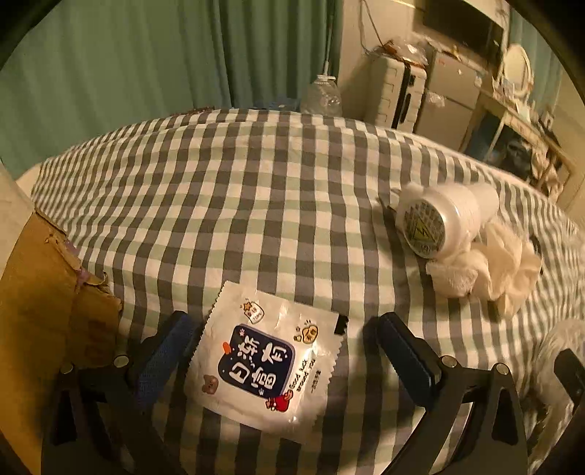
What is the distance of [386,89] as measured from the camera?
37.18 inches

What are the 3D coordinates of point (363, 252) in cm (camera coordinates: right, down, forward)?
(4.4, 0.2, 12.0)

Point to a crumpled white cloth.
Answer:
[486,270]

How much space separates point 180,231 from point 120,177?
9.7cm

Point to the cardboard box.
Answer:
(44, 310)

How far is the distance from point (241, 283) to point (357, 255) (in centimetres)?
6.3

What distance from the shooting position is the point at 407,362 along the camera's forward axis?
70mm

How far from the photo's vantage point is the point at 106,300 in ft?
0.306

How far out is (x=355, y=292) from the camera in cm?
10.8

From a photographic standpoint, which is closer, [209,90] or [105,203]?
[105,203]

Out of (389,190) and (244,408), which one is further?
(389,190)

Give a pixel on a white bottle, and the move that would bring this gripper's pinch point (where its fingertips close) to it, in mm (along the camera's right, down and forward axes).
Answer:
[438,223], offset (80, -49, -35)

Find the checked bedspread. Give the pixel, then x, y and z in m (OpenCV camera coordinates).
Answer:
[256, 204], at (-0.016, -0.027, 0.132)

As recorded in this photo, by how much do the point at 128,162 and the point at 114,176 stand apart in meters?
0.018

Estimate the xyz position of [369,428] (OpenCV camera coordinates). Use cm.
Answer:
(4.0, 8.2, 7.4)

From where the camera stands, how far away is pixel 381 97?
1.007 metres

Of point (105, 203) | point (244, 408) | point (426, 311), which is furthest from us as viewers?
point (105, 203)

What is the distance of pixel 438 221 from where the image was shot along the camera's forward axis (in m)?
0.095

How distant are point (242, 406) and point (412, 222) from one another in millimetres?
130

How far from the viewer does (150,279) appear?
0.107m

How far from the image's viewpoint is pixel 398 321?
3.46 inches

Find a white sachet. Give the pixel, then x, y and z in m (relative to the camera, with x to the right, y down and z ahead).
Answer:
[267, 361], at (-0.007, 0.048, 0.087)
